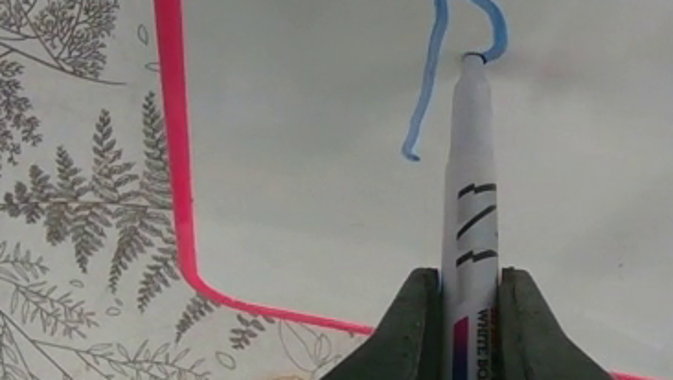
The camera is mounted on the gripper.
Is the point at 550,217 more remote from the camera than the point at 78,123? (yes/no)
No
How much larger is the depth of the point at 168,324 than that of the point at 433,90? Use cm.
14.2 centimeters
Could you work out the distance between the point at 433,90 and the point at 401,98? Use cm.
0.8 centimeters
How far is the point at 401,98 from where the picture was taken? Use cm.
18.6 centimeters
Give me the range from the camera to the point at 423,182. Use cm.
21.4 centimeters
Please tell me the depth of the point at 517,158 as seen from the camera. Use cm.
19.7 centimeters
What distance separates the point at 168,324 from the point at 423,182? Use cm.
15.0 centimeters
